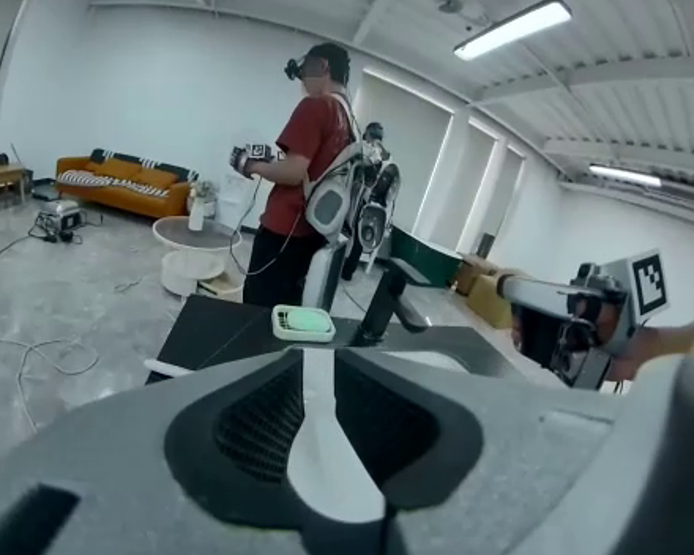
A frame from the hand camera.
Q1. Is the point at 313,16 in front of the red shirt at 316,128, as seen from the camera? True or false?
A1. false

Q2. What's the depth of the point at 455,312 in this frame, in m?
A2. ~2.849 metres

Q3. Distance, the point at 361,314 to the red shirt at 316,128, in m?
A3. ~1.751 metres

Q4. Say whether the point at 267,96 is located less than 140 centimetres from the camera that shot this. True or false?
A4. false

